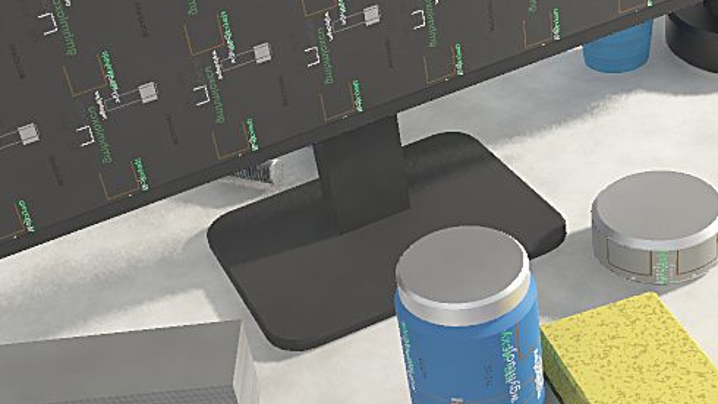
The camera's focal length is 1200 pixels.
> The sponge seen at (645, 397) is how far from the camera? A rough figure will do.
64 centimeters or so.
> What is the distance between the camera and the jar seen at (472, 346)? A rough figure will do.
60 centimeters or so.
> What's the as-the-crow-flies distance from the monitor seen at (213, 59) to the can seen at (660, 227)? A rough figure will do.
30 centimeters or so.
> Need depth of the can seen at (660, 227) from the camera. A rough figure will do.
It's about 76 centimeters away.
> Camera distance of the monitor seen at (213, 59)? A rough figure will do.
It's about 73 centimeters away.
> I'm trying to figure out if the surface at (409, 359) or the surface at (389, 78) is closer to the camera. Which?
It looks like the surface at (409, 359) is nearer.
